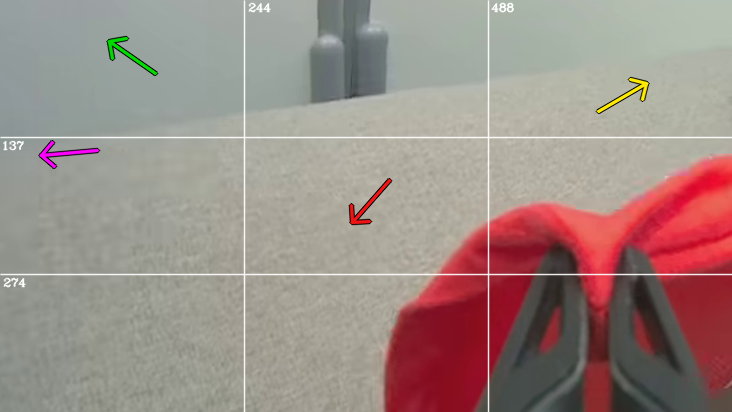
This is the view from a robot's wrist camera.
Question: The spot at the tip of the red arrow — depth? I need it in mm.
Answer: ~449 mm.

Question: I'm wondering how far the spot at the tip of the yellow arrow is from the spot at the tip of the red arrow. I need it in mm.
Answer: ~341 mm.

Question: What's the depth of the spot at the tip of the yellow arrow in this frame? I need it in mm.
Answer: ~612 mm.

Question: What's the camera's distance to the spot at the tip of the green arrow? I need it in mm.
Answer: ~758 mm.

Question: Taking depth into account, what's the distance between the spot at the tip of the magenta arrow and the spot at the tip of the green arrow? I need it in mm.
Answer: ~308 mm.

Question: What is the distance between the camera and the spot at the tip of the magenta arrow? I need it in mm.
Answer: ~483 mm.

